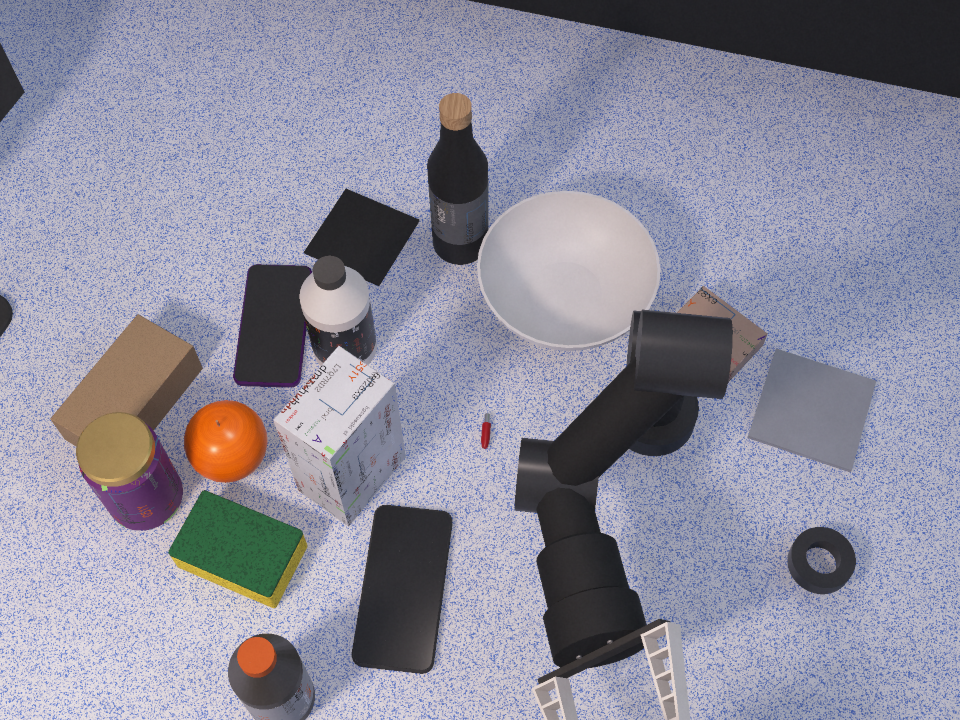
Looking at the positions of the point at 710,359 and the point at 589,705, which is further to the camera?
the point at 589,705

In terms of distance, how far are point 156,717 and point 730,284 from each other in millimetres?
714

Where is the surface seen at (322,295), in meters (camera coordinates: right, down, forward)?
(-0.148, -0.060, 1.238)

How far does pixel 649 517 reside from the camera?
127.3 centimetres

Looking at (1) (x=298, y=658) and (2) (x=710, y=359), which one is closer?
(2) (x=710, y=359)

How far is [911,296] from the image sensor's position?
1.38 meters

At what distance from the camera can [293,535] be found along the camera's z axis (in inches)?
48.23

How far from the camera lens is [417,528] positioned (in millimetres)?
1261

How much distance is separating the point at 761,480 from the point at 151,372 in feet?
1.99

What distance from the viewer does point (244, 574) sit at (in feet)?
3.96

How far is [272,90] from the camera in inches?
59.58

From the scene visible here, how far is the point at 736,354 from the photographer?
4.337 feet

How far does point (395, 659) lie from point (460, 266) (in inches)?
16.79

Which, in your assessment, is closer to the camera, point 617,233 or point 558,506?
point 558,506

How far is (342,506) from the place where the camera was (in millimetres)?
1223

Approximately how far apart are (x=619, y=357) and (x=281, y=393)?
34.6cm

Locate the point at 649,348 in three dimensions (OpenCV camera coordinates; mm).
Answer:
(132, -9, 1031)
